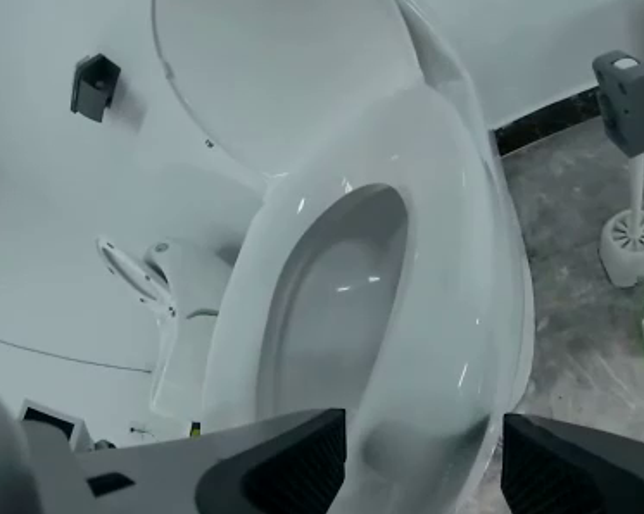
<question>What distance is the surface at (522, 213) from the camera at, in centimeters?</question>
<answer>50</answer>
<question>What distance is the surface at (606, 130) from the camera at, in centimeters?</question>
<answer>17</answer>
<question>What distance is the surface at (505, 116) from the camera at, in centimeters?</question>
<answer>55</answer>
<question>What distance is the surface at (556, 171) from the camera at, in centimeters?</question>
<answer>46</answer>
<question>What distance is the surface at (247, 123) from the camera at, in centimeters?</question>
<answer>42</answer>
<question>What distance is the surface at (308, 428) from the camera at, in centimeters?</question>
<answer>7</answer>
